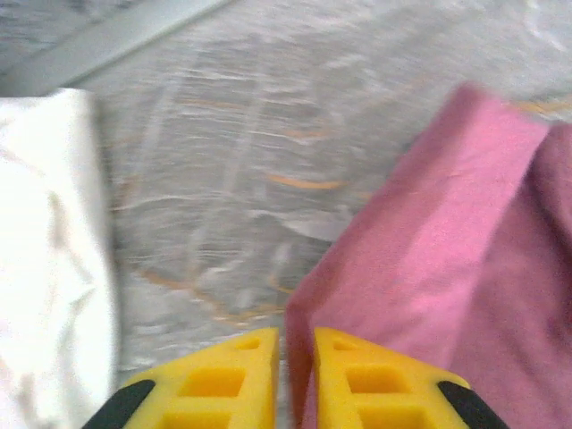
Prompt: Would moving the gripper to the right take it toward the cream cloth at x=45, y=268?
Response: No

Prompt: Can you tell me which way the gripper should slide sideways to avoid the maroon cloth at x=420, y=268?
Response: left

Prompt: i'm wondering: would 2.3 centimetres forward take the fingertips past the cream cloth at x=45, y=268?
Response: No

